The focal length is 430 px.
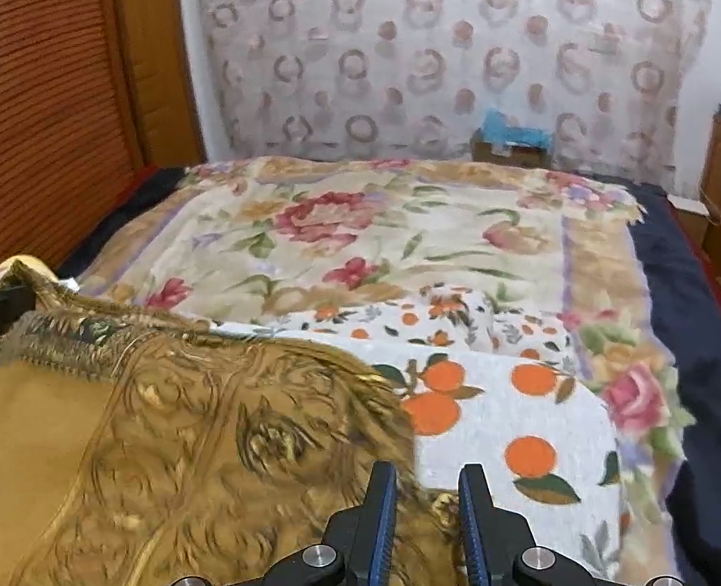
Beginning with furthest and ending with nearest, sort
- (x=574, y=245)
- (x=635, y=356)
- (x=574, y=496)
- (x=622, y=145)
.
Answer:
(x=622, y=145), (x=574, y=245), (x=635, y=356), (x=574, y=496)

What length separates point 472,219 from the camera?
0.95 meters

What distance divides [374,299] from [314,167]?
0.77 meters

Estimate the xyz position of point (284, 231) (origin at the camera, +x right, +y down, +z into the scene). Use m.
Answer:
(-0.180, -0.146, 0.999)

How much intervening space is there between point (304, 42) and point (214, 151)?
0.80 metres

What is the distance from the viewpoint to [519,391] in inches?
7.20

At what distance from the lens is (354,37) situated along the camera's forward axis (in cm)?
169.9

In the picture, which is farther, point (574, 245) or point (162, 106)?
point (162, 106)

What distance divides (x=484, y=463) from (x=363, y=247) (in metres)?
0.75

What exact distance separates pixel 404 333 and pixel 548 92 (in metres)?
1.57

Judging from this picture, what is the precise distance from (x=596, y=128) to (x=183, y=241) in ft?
5.33

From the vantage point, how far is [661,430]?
421 millimetres

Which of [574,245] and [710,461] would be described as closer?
[710,461]

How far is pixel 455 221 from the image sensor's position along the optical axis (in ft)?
3.11

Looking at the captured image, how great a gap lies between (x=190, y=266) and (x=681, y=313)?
100.5cm

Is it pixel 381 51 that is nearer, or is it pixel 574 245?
pixel 574 245

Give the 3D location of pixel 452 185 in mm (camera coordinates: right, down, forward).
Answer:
(236, -294, 1110)

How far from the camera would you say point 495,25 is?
4.902ft

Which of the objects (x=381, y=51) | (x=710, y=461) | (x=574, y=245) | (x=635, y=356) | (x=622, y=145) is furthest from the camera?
(x=381, y=51)

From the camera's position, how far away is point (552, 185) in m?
1.06

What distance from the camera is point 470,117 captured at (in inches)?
69.18

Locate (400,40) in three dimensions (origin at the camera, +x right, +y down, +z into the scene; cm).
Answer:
(12.7, -112.5, 165.8)

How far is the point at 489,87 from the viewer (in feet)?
5.43
